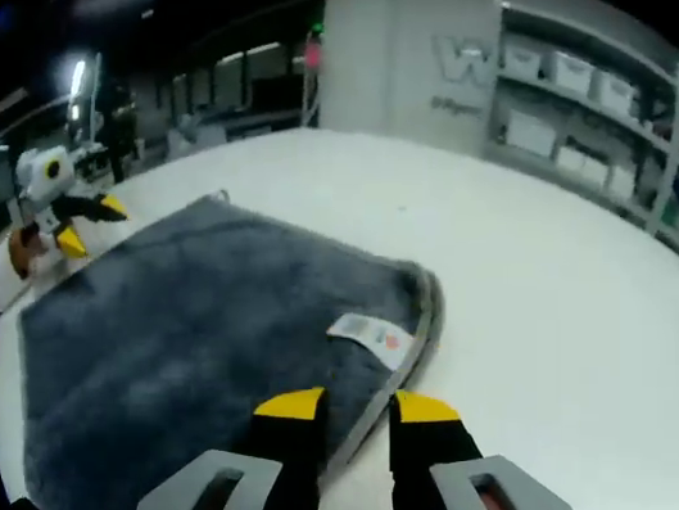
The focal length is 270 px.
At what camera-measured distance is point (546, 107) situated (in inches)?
62.43

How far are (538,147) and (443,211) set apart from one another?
1.96m

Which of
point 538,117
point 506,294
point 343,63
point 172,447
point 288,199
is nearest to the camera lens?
point 172,447

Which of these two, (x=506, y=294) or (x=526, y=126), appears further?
(x=526, y=126)

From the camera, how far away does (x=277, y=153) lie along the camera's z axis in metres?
0.67

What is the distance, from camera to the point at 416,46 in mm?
1921

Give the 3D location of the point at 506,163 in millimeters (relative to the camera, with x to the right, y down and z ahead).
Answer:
(1486, -839, 2023)

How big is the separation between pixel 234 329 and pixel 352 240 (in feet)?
0.54

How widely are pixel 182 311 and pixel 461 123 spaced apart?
2.64 metres

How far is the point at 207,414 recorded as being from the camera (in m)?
0.12

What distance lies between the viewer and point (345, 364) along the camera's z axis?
15.6 centimetres

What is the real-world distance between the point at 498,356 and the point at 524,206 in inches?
16.22

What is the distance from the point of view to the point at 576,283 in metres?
0.24

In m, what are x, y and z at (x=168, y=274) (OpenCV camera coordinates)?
(-0.167, 0.017, 0.229)

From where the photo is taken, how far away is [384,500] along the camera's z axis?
0.09 meters

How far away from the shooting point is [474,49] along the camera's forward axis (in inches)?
66.65

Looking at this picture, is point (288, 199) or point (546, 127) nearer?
point (288, 199)

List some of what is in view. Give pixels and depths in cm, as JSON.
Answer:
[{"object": "towel", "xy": [179, 344], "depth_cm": 16.4}, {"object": "table", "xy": [564, 307], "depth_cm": 20.9}]
